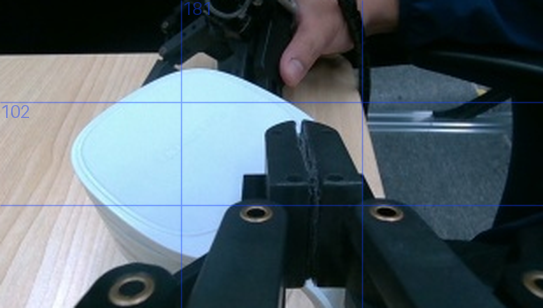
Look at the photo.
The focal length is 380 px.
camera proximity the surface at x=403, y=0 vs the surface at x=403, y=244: surface at x=403, y=244
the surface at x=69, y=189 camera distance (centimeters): 26
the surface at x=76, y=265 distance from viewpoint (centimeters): 22
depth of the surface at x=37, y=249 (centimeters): 23
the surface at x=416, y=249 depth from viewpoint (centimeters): 6
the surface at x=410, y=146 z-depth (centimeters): 124
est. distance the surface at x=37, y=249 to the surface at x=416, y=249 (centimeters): 24
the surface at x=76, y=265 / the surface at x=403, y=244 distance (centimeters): 22
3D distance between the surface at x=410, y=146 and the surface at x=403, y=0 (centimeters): 101
